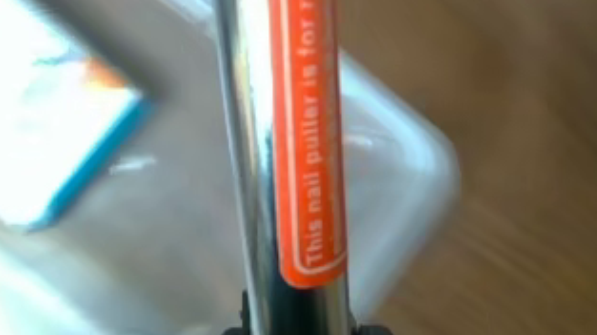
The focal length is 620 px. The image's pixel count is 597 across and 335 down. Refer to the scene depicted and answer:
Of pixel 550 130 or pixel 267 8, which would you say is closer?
pixel 267 8

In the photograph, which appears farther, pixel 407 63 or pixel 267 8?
pixel 407 63

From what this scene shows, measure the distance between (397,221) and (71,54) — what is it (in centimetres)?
18.0

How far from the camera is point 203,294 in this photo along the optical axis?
0.314m

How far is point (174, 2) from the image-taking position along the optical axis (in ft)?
0.968

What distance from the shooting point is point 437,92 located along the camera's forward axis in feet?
1.010

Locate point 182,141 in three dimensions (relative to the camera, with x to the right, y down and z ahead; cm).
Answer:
(-5.7, -1.3, 30.3)

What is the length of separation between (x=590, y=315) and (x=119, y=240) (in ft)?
0.810

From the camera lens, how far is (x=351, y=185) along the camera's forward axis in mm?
311

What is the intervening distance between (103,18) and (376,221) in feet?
0.547

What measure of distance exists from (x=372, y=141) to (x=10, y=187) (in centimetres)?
17.9

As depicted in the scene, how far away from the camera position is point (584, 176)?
0.318 meters

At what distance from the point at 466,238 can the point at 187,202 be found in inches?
5.60

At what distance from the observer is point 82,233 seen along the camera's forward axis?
306 millimetres

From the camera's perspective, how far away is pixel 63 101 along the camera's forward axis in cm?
29.7

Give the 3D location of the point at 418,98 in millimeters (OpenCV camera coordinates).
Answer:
(60, -35, 308)

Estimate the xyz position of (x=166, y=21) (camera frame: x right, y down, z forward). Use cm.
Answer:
(-6.3, -7.0, 29.6)

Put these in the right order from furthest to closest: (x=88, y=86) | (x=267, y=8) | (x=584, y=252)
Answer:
(x=584, y=252)
(x=88, y=86)
(x=267, y=8)

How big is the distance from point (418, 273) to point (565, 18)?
5.84 inches

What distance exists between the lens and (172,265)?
0.311m

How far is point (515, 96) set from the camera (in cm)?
31.0

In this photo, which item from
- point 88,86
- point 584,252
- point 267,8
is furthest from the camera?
point 584,252

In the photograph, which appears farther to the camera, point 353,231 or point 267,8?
point 353,231
